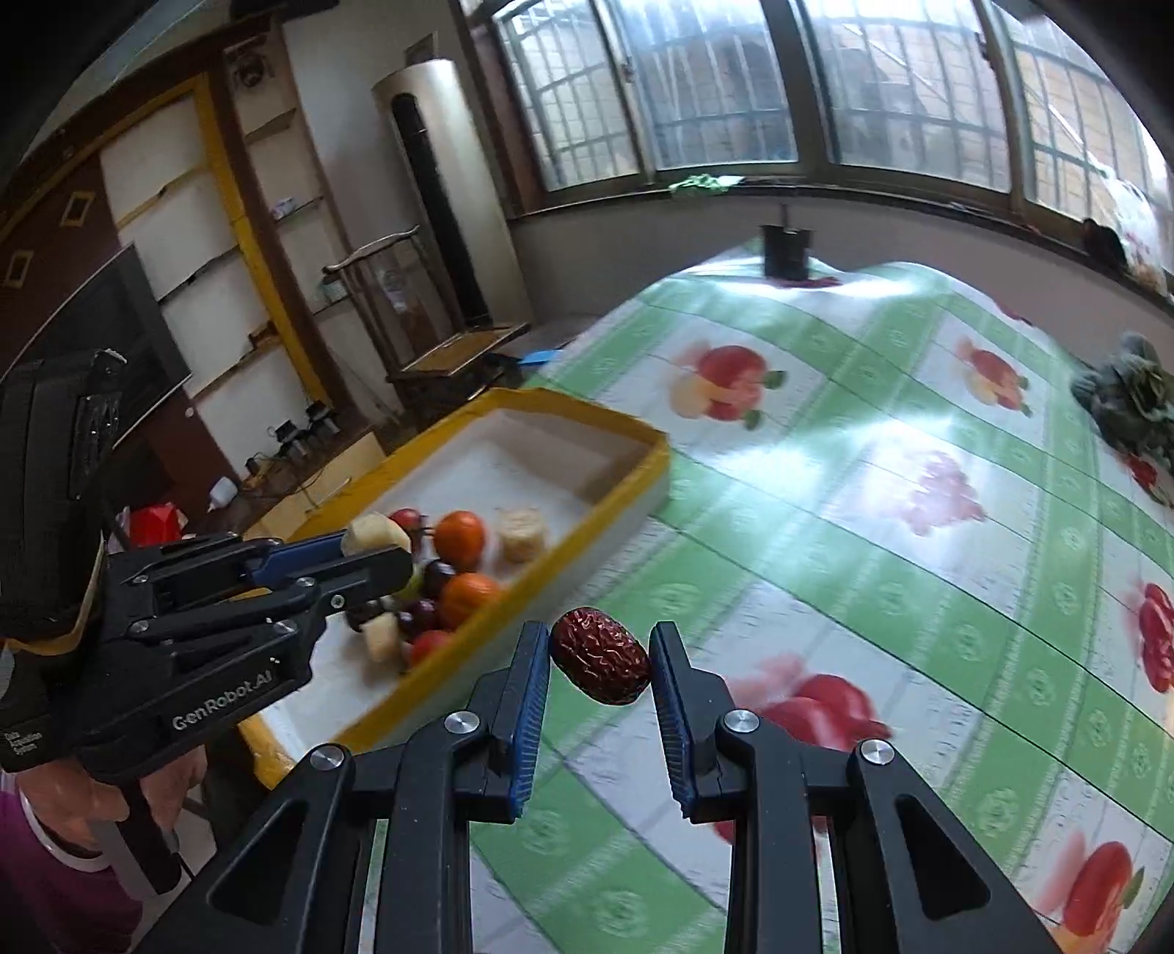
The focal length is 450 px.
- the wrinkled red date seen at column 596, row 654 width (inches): 0.8
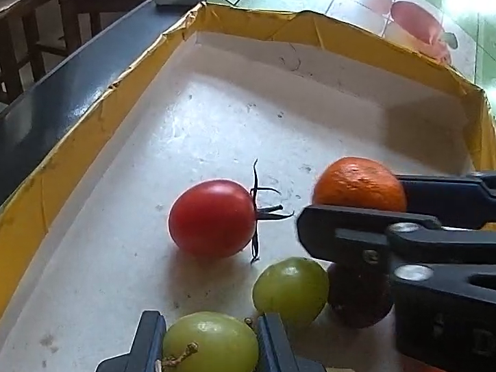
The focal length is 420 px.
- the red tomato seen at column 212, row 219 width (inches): 1.3
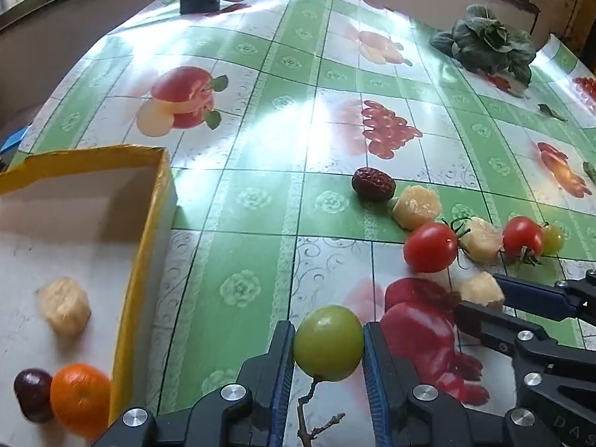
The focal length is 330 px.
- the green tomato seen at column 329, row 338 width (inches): 0.9
